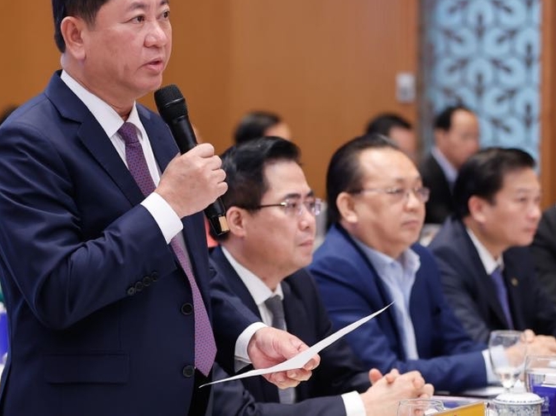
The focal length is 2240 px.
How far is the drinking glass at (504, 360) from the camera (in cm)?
566.0
